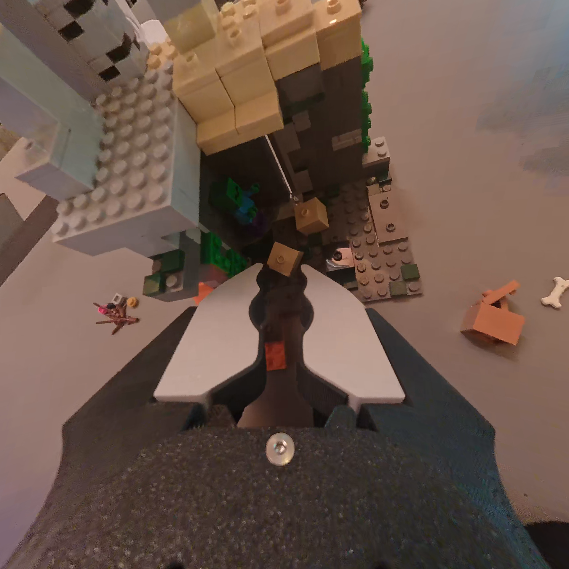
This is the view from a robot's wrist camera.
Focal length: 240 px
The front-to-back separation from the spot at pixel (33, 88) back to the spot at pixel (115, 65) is 21 mm.
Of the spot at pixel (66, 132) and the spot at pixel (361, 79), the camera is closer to the spot at pixel (66, 132).
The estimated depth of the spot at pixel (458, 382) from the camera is 116 mm.
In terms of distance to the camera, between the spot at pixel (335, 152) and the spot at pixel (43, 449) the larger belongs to the spot at pixel (43, 449).
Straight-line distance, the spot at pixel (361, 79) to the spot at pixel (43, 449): 306 mm.
